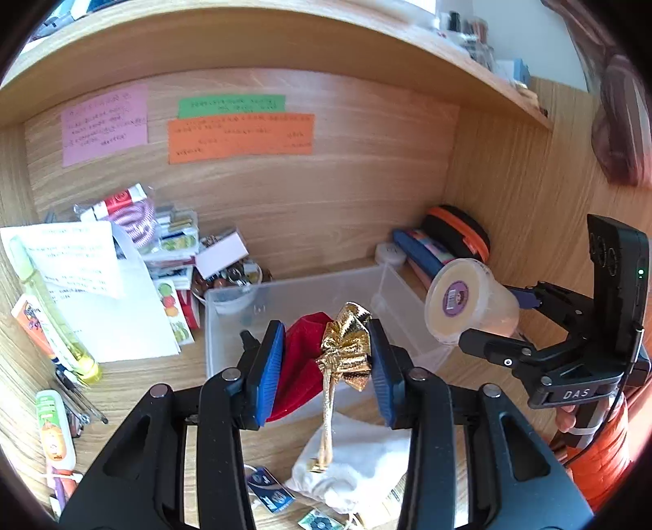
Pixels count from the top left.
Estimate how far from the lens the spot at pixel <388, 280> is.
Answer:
Looks like 360 mm.
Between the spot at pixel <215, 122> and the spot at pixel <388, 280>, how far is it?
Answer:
About 328 mm.
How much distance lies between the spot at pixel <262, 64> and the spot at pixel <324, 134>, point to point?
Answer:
Roughly 145 mm in a straight line.
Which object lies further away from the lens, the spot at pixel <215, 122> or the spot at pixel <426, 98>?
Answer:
The spot at pixel <426, 98> is deeper.
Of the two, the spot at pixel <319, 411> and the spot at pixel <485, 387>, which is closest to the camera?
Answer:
the spot at pixel <485, 387>
